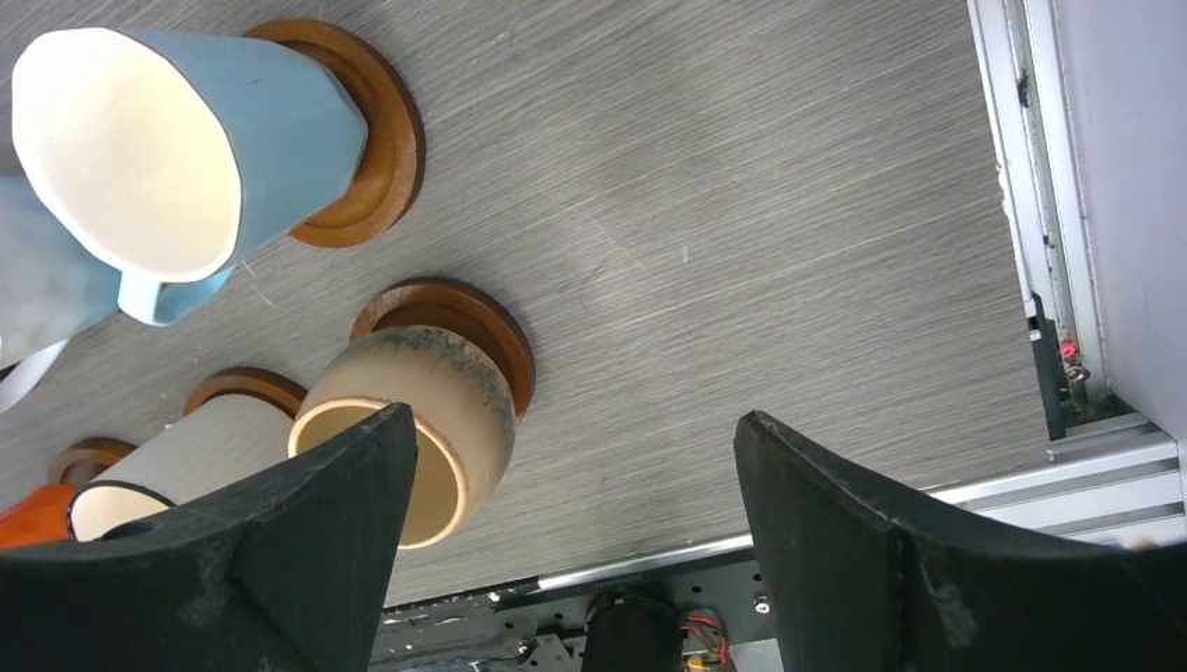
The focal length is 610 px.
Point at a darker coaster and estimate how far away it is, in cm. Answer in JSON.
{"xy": [258, 384], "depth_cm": 37.3}
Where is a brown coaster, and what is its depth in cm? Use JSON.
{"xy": [360, 216], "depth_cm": 31.2}
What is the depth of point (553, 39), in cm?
27.2
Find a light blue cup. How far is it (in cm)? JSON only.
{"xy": [191, 133], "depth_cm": 19.6}
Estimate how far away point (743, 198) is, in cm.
28.9
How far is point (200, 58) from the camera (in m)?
0.195
